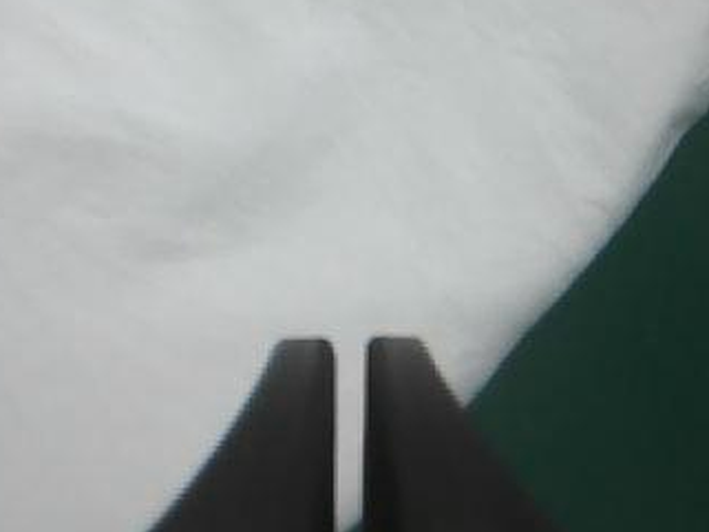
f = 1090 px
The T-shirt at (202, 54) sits 0.221 meters from the camera.
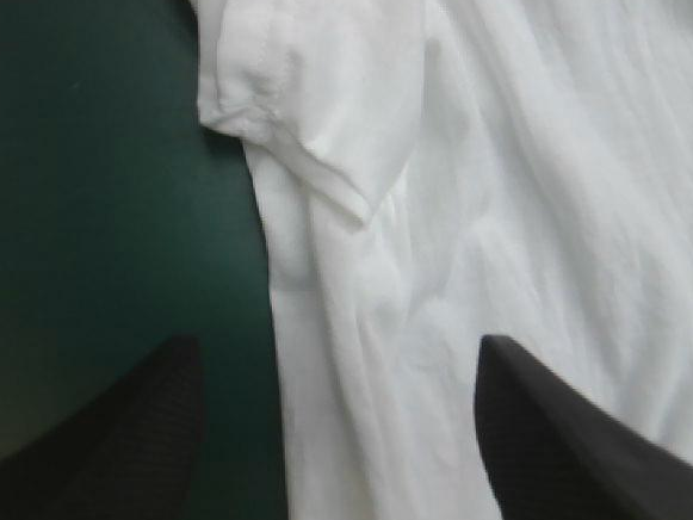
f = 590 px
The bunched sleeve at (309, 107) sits 0.192 meters from the camera.
